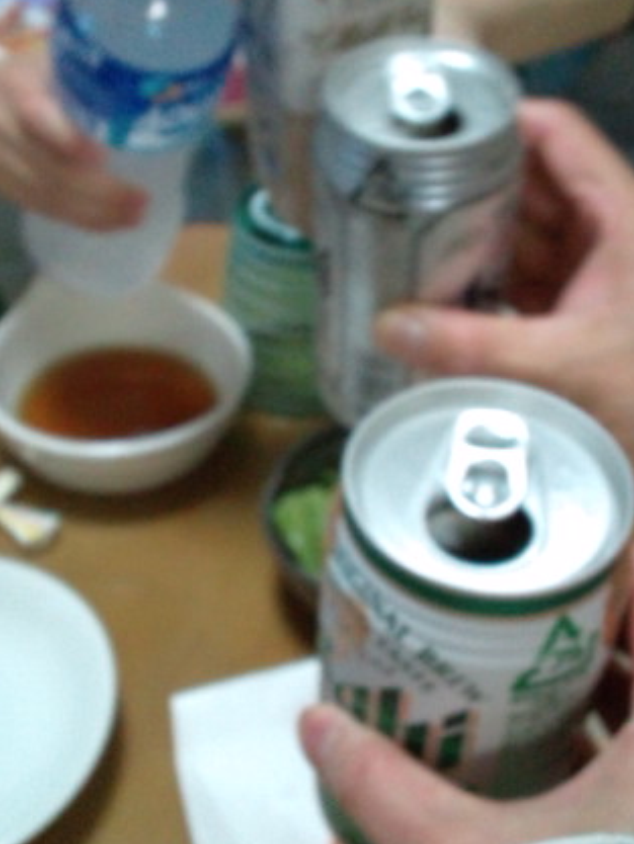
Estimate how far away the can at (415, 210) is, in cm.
35.8
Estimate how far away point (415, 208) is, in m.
0.325
